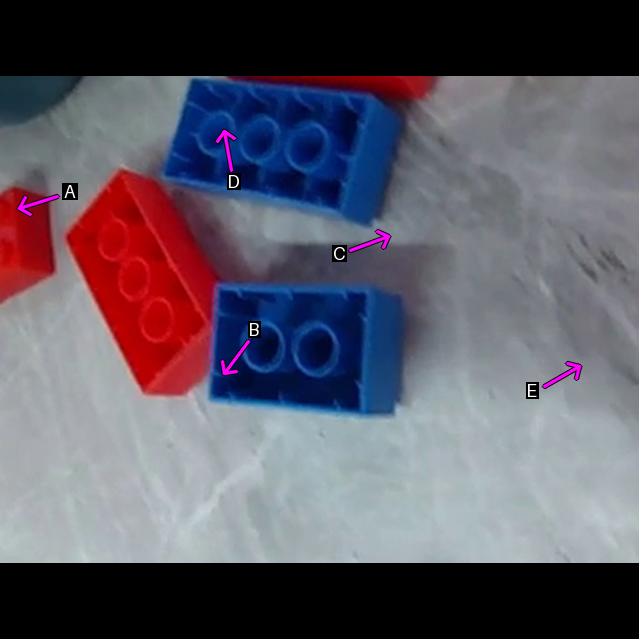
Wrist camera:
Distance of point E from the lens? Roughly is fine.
189mm
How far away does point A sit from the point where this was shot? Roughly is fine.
275mm
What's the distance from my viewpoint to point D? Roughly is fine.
229mm
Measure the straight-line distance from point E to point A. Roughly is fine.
202mm
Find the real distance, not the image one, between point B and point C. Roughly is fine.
58mm
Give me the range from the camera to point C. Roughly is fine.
218mm
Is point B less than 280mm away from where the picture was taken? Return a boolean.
True
